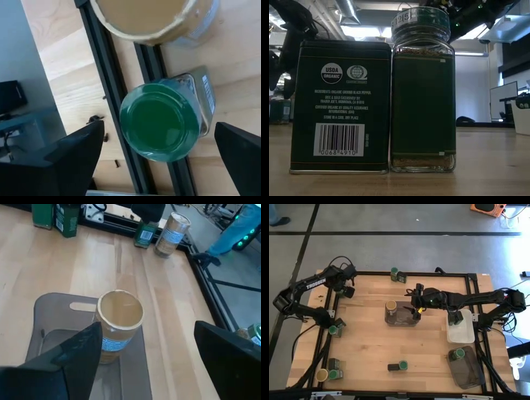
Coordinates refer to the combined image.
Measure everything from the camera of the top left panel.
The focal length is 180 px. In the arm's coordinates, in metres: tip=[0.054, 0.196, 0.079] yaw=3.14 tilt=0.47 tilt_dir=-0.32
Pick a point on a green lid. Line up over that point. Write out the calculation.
Green lid: at (161, 121)
Going straight down, the gripper lands at: (155, 131)
Offset right in the image ~ 0.007 m
Offset up in the image ~ 0.010 m
Image right, in the arm's axes = (cos(yaw), sin(yaw)) = (cos(3.14), sin(3.14)) = (-1.000, 0.002)
Image up, in the arm's axes = (-sin(yaw), cos(yaw)) = (-0.002, -1.000)
Move = offset right * image right + offset up * image up = 0.007 * (-1.000, 0.002) + 0.010 * (-0.002, -1.000) = (-0.007, -0.010) m
Goal = tip + move = (0.054, 0.196) + (-0.007, -0.010) = (0.047, 0.186) m
Distance to move = sqrt((-0.007)**2 + (-0.010)**2) = 0.012 m
Lined up to begin with (within 0.02 m)? 0.012 < 0.02, so yes
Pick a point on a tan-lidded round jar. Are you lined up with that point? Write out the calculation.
Tan-lidded round jar: at (149, 19)
Going straight down, the gripper lands at: (155, 131)
Offset right in the image ~ 0.002 m
Offset up in the image ~ 0.062 m
Image right, in the arm's axes = (cos(yaw), sin(yaw)) = (cos(3.14), sin(3.14)) = (-1.000, 0.002)
Image up, in the arm's axes = (-sin(yaw), cos(yaw)) = (-0.002, -1.000)
Move = offset right * image right + offset up * image up = 0.002 * (-1.000, 0.002) + 0.062 * (-0.002, -1.000) = (-0.002, -0.062) m
Goal = tip + move = (0.054, 0.196) + (-0.002, -0.062) = (0.052, 0.134) m
Distance to move = sqrt((-0.002)**2 + (-0.062)**2) = 0.062 m
Lined up (within 0.02 m)? 0.062 >= 0.02, so no
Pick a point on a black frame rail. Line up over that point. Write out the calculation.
Black frame rail: at (109, 81)
Going straight down, the gripper lands at: (155, 131)
Offset right in the image ~ -0.093 m
Offset up in the image ~ 0.019 m
Image right, in the arm's axes = (cos(yaw), sin(yaw)) = (cos(3.14), sin(3.14)) = (-1.000, 0.002)
Image up, in the arm's axes = (-sin(yaw), cos(yaw)) = (-0.002, -1.000)
Move = offset right * image right + offset up * image up = -0.093 * (-1.000, 0.002) + 0.019 * (-0.002, -1.000) = (0.093, -0.019) m
Goal = tip + move = (0.054, 0.196) + (0.093, -0.019) = (0.147, 0.177) m
Distance to move = sqrt(0.093**2 + (-0.019)**2) = 0.095 m
Lined up to begin with (within 0.02 m)? 0.095 >= 0.02, so no
